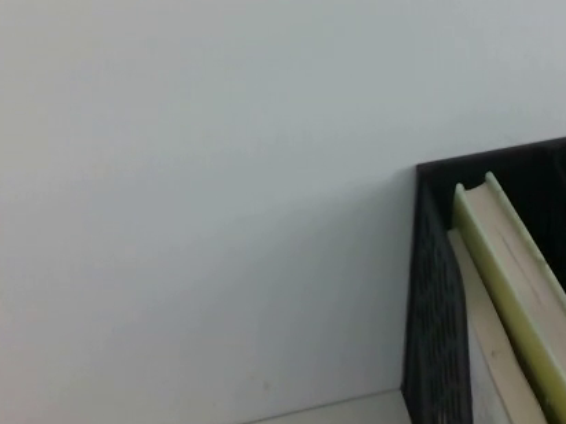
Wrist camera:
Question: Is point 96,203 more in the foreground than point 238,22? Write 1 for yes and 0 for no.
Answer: 0

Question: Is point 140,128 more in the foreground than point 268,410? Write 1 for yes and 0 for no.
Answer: 1

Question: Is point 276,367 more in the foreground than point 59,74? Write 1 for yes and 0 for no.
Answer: 0

